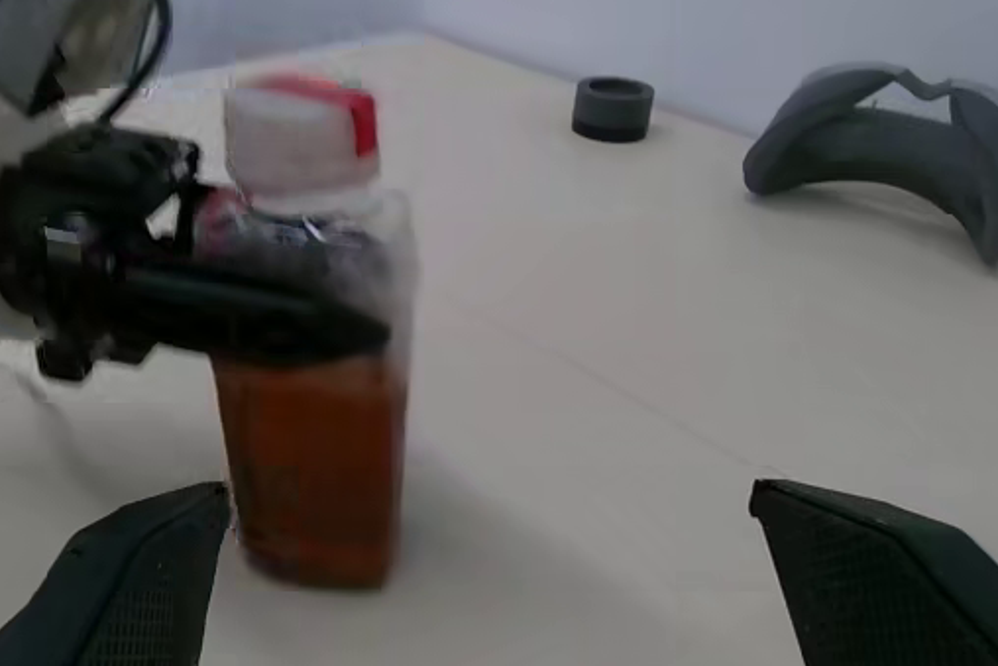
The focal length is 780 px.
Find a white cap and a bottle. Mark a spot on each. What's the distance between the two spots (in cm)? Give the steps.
White cap: pixel (299, 130), depth ≈ 18.3 cm
Bottle: pixel (313, 435), depth ≈ 22.8 cm
Offset in the image plane ≈ 7.2 cm
Depth offset = 22.8 - 18.3 = 4.5 cm
Total distance = √(offset in the image plane² + depth offset²) = √(7.2² + 4.5²) = 8.5 cm
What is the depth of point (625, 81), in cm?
64.2
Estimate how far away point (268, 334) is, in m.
0.200
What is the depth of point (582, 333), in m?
0.402
